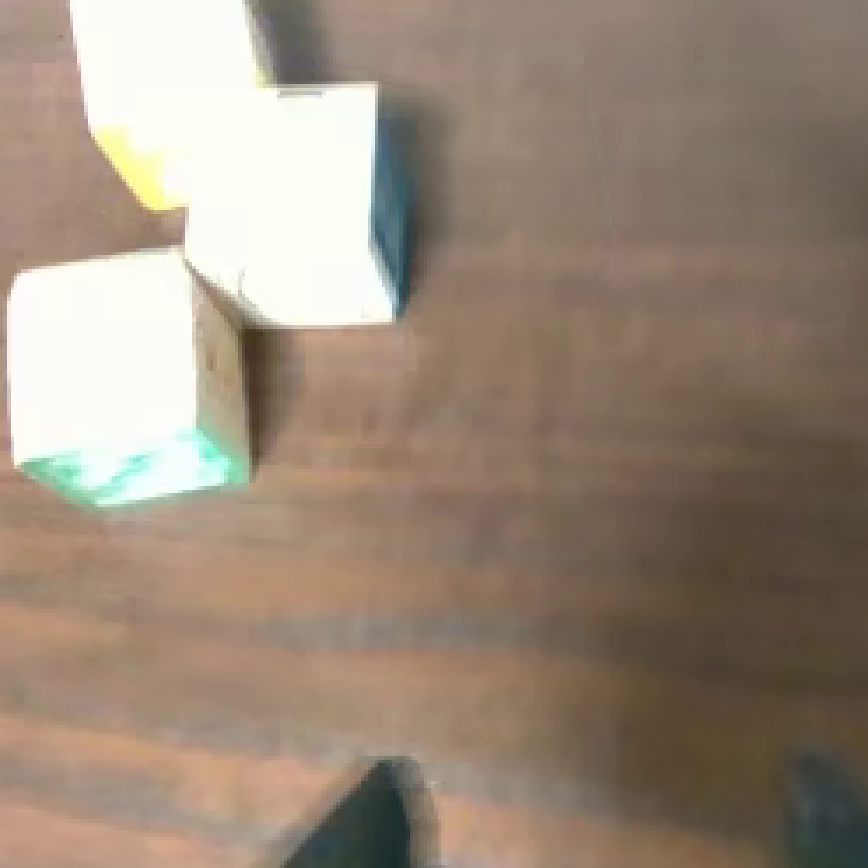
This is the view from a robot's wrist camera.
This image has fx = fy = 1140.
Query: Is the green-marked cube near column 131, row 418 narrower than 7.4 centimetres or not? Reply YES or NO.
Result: YES
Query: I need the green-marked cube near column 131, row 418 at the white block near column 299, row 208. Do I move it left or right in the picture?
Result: right
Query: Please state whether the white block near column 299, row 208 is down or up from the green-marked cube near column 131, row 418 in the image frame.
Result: up
